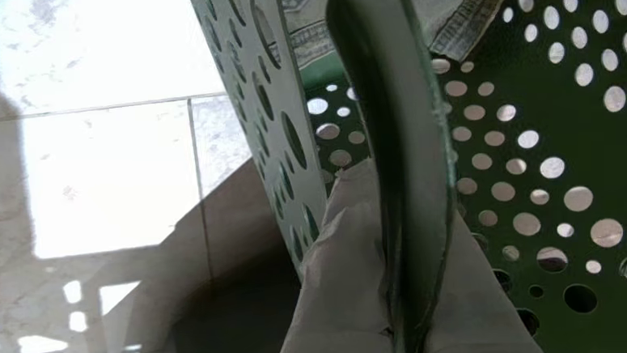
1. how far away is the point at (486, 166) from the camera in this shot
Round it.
Estimated at 12 in.
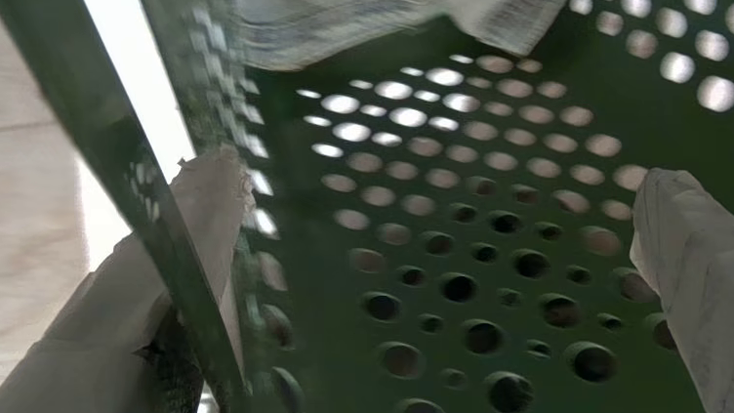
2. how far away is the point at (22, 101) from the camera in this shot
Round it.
Estimated at 16 in.
